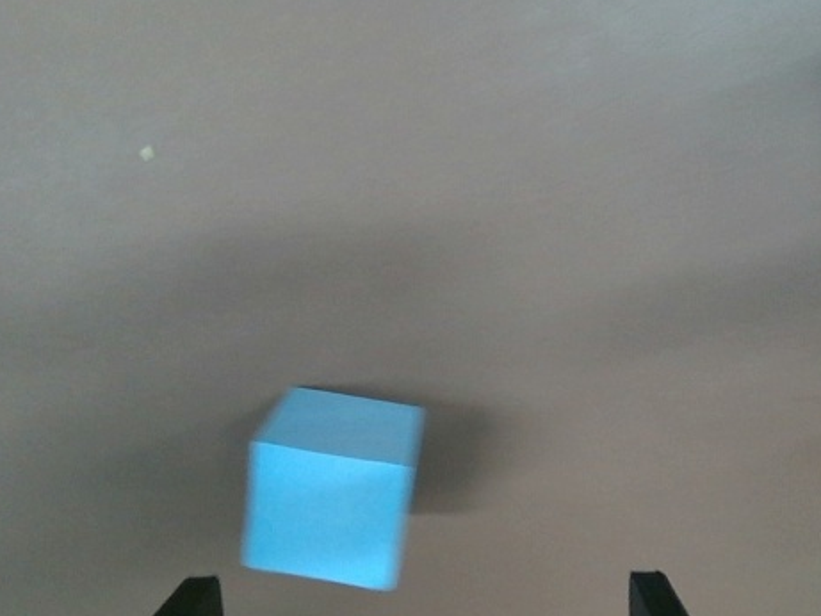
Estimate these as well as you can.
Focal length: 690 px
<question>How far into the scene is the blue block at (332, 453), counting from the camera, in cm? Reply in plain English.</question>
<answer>About 24.9cm.</answer>
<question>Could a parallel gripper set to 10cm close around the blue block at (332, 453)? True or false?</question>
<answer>True.</answer>
